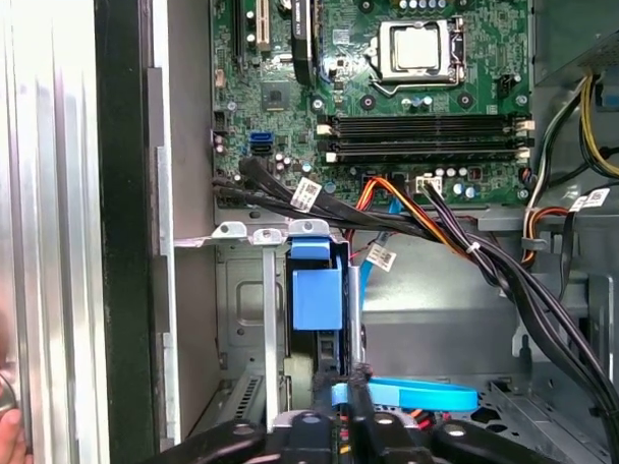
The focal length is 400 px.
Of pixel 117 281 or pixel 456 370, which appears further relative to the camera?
pixel 456 370

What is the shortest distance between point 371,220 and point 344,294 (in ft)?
0.265

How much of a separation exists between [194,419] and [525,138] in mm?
298

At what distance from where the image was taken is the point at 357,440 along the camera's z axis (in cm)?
11.4

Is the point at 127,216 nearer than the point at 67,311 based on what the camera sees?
Yes

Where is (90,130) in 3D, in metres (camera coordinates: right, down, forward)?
(-0.183, -0.084, 0.336)

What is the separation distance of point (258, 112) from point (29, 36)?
0.205 metres

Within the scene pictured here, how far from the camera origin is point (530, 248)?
285 millimetres

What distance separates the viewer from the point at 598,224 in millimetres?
232

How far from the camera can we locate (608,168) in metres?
0.272

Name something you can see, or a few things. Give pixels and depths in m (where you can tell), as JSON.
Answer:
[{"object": "blue ribbon cable", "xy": [411, 396]}, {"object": "disk", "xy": [318, 295], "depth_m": 0.174}]

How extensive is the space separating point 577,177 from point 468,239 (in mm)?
136

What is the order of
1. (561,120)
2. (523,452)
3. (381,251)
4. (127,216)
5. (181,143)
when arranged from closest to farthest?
1. (523,452)
2. (127,216)
3. (181,143)
4. (381,251)
5. (561,120)

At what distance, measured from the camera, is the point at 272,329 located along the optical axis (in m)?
0.178

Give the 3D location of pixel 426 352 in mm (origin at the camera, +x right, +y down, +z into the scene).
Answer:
(97, 100, 332)

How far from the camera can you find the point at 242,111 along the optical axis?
314mm

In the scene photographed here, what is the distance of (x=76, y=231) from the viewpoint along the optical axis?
33.8 centimetres

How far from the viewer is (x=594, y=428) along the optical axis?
0.796ft
